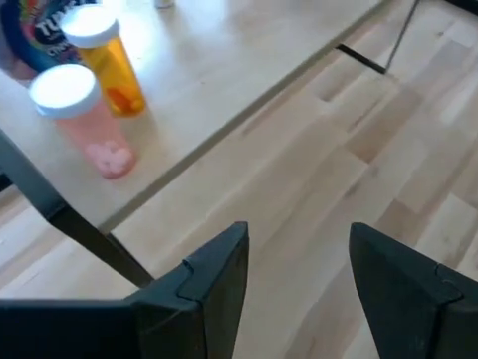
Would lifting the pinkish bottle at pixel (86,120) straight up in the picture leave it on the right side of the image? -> no
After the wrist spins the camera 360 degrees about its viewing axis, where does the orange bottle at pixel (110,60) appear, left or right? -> left
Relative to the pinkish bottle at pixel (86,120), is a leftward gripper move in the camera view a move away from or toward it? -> toward
